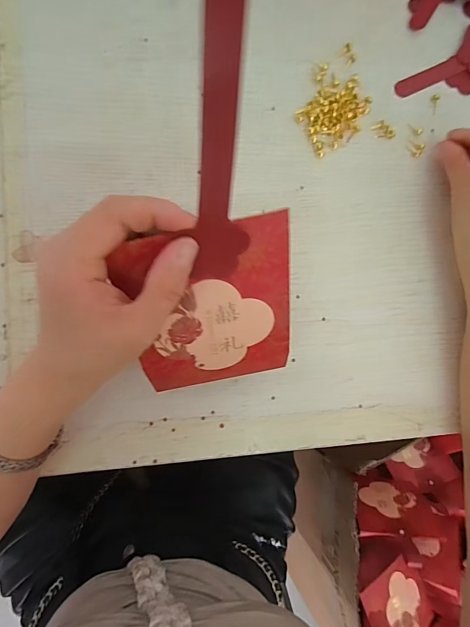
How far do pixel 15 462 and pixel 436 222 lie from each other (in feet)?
1.271

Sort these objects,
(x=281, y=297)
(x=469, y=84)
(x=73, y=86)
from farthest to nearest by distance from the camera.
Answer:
(x=469, y=84)
(x=73, y=86)
(x=281, y=297)

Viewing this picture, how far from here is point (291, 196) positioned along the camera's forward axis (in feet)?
1.092

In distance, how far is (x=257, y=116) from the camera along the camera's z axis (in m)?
0.335

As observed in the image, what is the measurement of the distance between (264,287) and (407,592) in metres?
0.538

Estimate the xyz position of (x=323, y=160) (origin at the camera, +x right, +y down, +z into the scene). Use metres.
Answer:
(0.080, -0.140, 0.340)

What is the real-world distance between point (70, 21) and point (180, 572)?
0.500 metres

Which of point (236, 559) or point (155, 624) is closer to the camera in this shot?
point (155, 624)

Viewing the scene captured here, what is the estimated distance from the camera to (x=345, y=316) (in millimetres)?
331

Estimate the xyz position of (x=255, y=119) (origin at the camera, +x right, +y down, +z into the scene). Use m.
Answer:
(0.018, -0.175, 0.334)

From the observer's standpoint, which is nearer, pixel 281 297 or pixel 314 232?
pixel 281 297

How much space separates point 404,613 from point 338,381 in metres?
0.400

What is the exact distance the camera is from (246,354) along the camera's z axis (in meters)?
0.247

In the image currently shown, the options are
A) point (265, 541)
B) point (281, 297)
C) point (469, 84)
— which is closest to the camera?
point (281, 297)

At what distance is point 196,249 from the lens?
184 mm

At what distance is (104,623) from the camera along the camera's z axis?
232 mm

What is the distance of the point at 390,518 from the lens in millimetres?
474

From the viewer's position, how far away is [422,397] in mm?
340

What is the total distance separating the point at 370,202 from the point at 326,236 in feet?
0.182

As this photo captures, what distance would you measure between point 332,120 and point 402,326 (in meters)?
0.200

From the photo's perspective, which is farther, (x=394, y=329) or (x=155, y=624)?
(x=394, y=329)

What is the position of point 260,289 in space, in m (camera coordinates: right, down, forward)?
(0.015, -0.014, 0.214)

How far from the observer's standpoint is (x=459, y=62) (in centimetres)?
37.3
